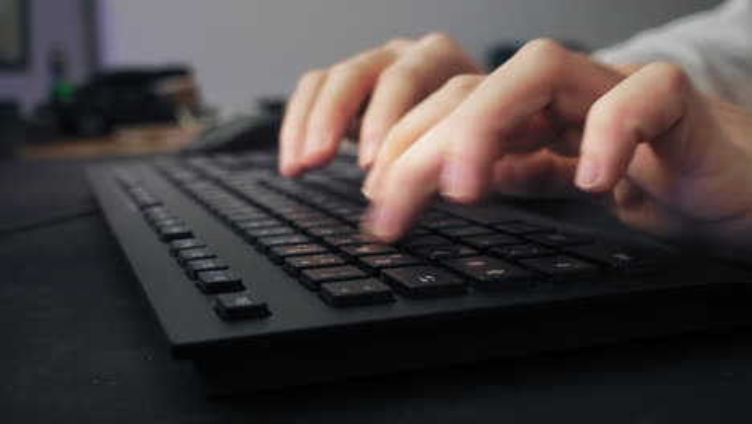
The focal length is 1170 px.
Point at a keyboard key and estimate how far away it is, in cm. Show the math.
Location: (617, 257)
Edge pixels: (566, 249), (656, 264)
Span in pixels = sqrt((656 - 566)^2 + (264 - 249)^2) = 91 px
Actual span: about 1.8 cm
Distance = focal length * actual span / span in pixels = 1170 * 1.8 / 91 = 23.1 cm
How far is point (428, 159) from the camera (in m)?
0.239
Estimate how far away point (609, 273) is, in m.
0.226
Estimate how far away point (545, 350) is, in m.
0.212
